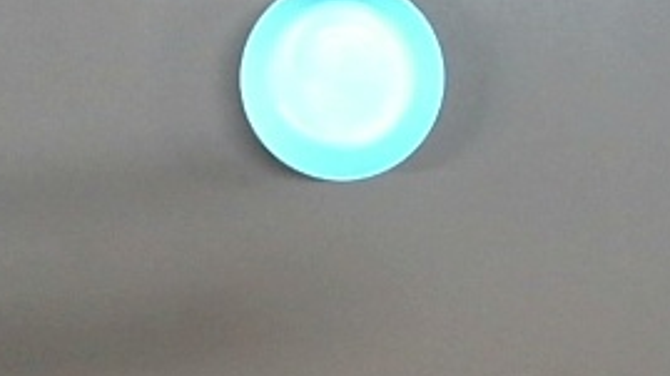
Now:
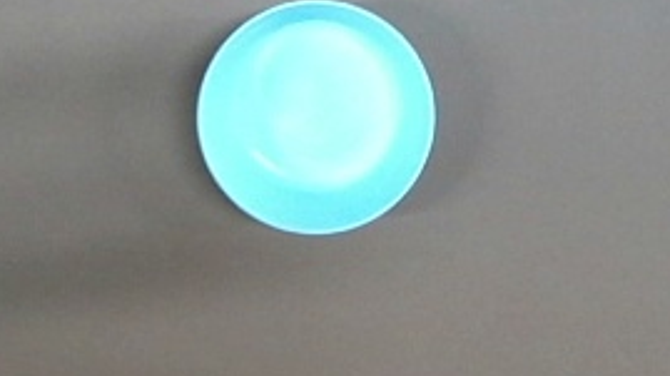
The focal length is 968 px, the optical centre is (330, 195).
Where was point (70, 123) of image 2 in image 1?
[127, 88]
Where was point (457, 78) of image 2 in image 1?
[462, 50]
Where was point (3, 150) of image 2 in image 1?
[68, 112]
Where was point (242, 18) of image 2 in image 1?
out of view
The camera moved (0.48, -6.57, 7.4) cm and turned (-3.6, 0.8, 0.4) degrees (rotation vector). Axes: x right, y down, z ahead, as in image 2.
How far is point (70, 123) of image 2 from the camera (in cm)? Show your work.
Match in image 1: (127, 88)
Lens distortion: small
Corrected for the turn = (127, 88) rotated by (3.6, -0.8, -0.4) degrees = (110, 27)
Parallax in y = 27 − 123 = -96 px
Pixels from centre = 27 − 195 = -168 px
Depth = (focal length × move down − pixels from centre × move ahead) ÷ parallax = (968 × (-6.57) − (-168) × 7.4) ÷ (-96) = (-6359.76 − (-1243.2)) ÷ (-96) = -5116.56 ÷ (-96) = 53.3 cm
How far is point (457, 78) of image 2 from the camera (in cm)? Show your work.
Match in image 1: (462, 50)
Lens distortion: small
Corrected for the turn = (462, 50) rotated by (3.6, -0.8, -0.4) degrees = (448, -13)
Parallax in y = -13 − 78 = -91 px
Pixels from centre = -13 − 195 = -208 px
Depth = (focal length × move down − pixels from centre × move ahead) ÷ parallax = (968 × (-6.57) − (-208) × 7.4) ÷ (-91) = (-6359.76 − (-1539.2)) ÷ (-91) = -4820.56 ÷ (-91) = 53.0 cm
